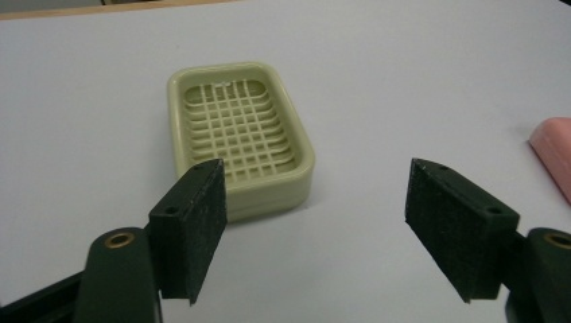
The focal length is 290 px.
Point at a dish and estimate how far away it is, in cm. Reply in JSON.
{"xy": [240, 137], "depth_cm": 20.6}
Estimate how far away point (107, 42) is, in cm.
29.4
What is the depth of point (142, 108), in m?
0.240
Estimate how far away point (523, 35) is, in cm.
38.3
